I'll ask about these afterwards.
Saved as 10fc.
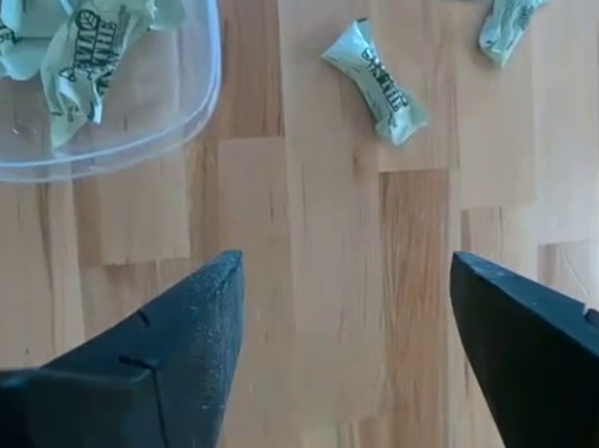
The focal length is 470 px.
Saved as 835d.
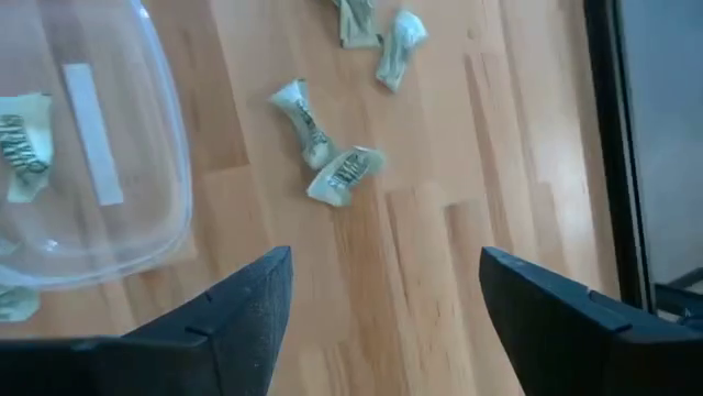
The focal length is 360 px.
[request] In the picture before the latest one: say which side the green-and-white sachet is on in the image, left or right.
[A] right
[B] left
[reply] [A]
